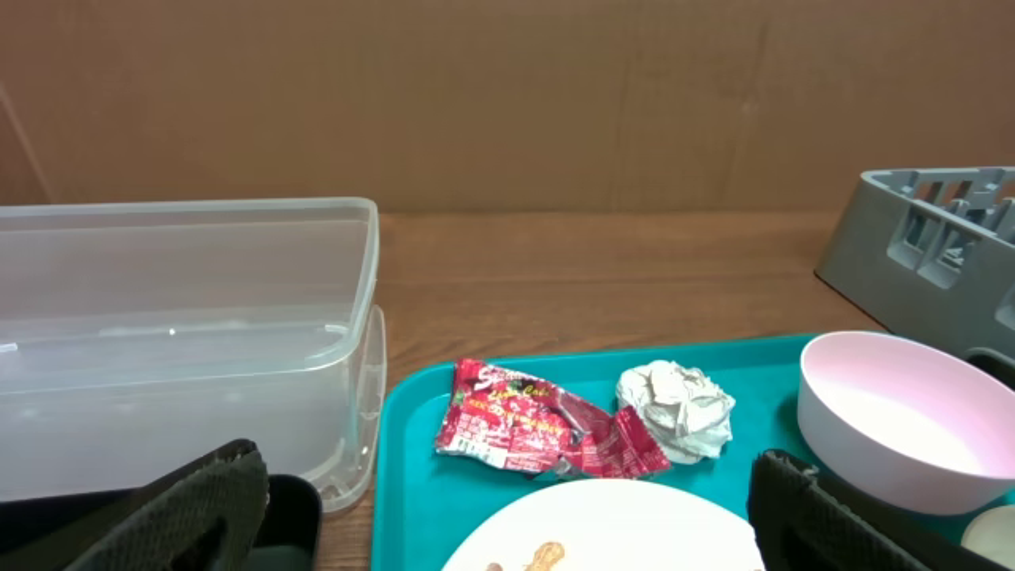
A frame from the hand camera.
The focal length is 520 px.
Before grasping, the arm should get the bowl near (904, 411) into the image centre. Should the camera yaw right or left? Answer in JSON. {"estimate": "right"}
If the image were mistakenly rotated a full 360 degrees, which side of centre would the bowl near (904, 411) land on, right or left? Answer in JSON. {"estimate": "right"}
